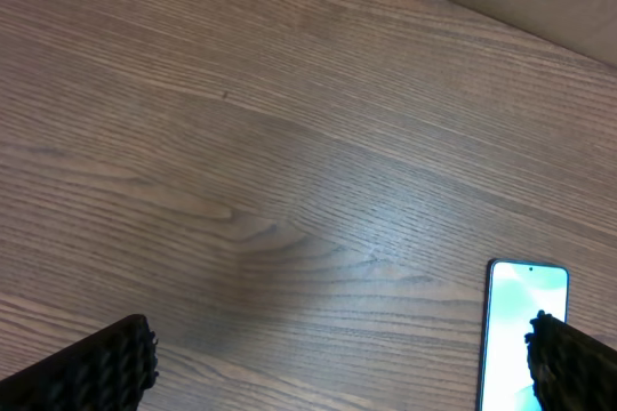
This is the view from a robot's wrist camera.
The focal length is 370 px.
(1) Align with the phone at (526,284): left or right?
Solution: Right.
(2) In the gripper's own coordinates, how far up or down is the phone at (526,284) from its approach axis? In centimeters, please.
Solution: Move 13.8 cm down.
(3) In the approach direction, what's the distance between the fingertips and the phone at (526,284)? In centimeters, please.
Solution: That'd be 19.8 cm.
